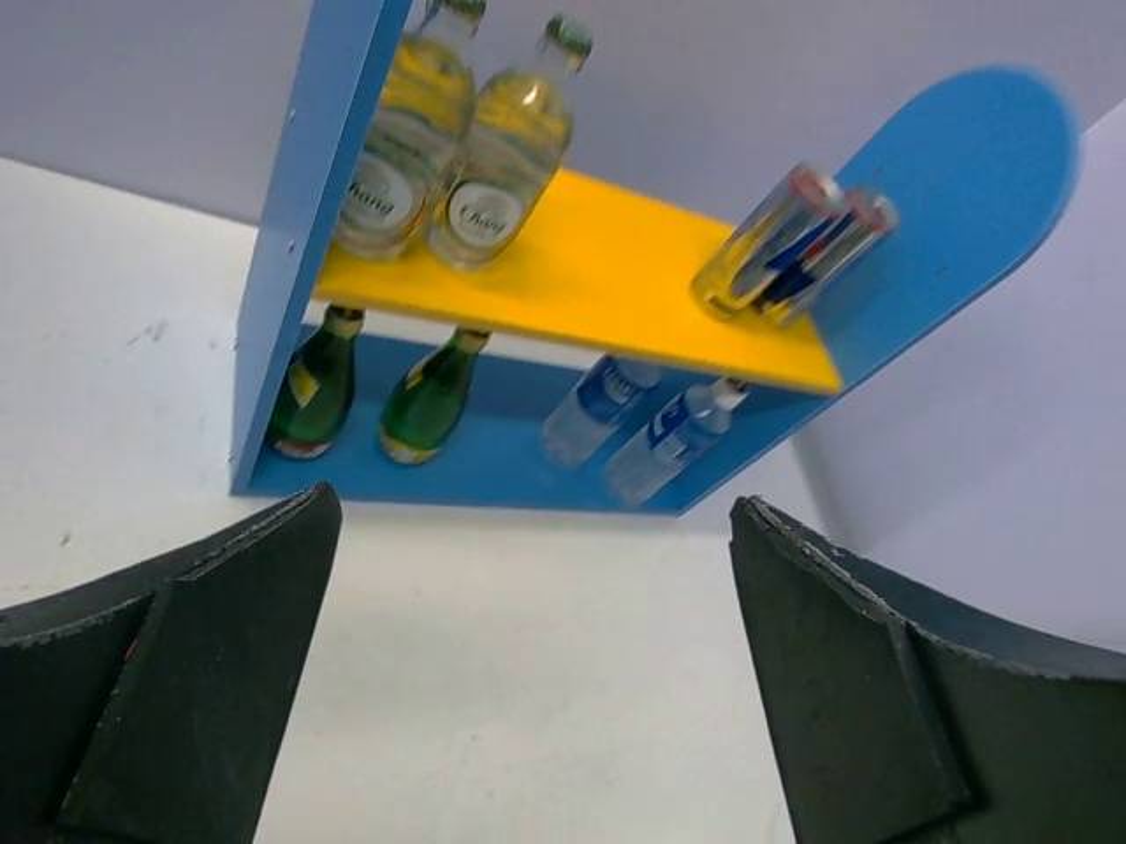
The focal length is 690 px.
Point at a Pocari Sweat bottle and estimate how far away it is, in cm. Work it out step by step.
Position in the image: (694, 421)
Edges: (657, 414), (695, 457)
Span in the image = sqrt((695 - 657)**2 + (457 - 414)**2) = 57 px
Actual span ~ 6.0 cm
Distance = focal length * actual span / span in the image = 690 * 6.0 / 57 = 72.6 cm
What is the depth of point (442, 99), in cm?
36.2
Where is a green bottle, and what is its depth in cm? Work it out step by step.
Position in the image: (424, 408)
Edges: (404, 378), (464, 408)
Span in the image = sqrt((464 - 404)**2 + (408 - 378)**2) = 67 px
Actual span ~ 6.0 cm
Distance = focal length * actual span / span in the image = 690 * 6.0 / 67 = 61.8 cm
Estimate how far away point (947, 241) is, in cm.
57.8
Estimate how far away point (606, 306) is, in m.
0.537
